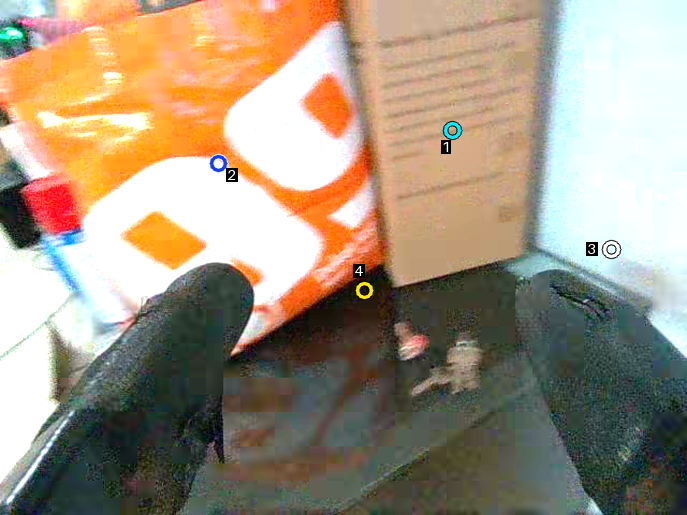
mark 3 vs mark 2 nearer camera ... mark 2
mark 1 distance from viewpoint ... 437 millimetres
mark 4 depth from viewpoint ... 528 millimetres
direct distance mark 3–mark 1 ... 225 millimetres
